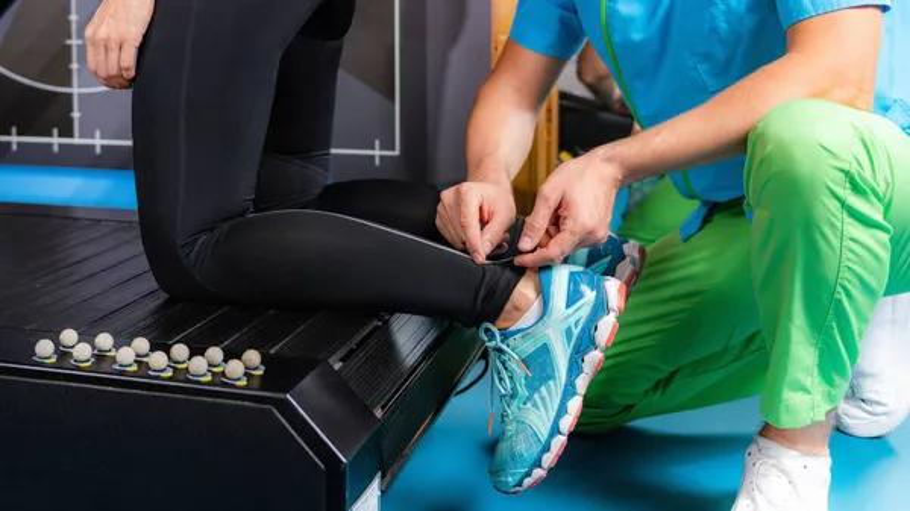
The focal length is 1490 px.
Query: What is the distance between the camera and the blue sneaker at (548, 372)? In feet, please. A rough figure will do.
Result: Around 5 feet.
Query: What's the distance from my viewpoint to pixel (674, 313)? In feet, please. A rough figure will do.
Result: Around 6 feet.
Query: I need to know which of pixel (631, 366) and pixel (839, 225) is farther from the camera.
Result: Pixel (631, 366).
Query: How far into the scene is pixel (883, 190), counting from the camera? In feet, please. A rough figure will do.
Result: Around 5 feet.
